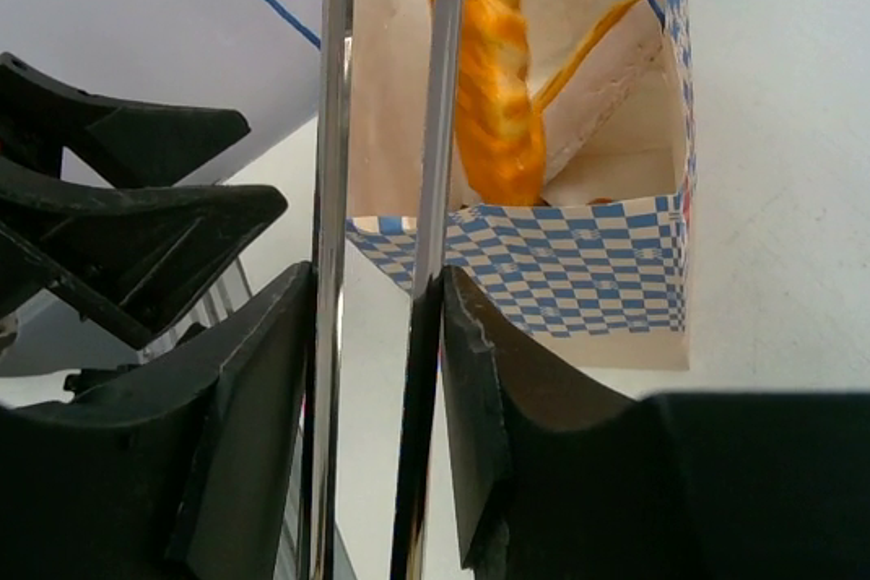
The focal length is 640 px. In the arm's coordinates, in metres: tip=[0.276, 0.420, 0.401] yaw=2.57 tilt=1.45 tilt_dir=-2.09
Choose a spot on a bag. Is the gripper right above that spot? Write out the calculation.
Bag: at (586, 277)
Going straight down, the gripper lands at: (600, 490)
Offset right in the image ≈ 0.030 m (measured parallel to the ground, though from here the point appears left of the landing spot)
Offset up in the image ≈ 0.076 m
Image right, in the arm's axes = (cos(yaw), sin(yaw)) = (cos(2.57), sin(2.57)) = (-0.841, 0.541)
Image up, in the arm's axes = (-sin(yaw), cos(yaw)) = (-0.541, -0.841)
Move = offset right * image right + offset up * image up = 0.030 * (-0.841, 0.541) + 0.076 * (-0.541, -0.841) = (-0.066, -0.048) m
Target = tip + move = (0.276, 0.420) + (-0.066, -0.048) = (0.210, 0.372) m
Length of the move = sqrt((-0.066)^2 + (-0.048)^2) = 0.082 m
Lined up (within 0.02 m)? 0.082 >= 0.02, so no
